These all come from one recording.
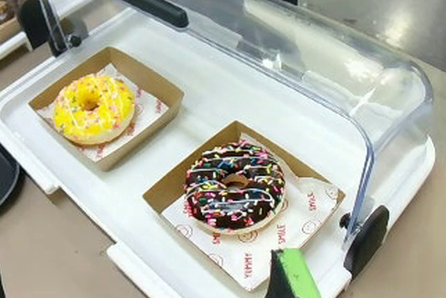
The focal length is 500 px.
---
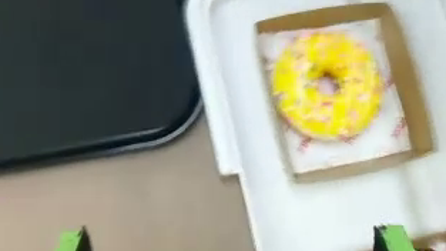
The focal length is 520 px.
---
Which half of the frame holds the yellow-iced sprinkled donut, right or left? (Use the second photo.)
right
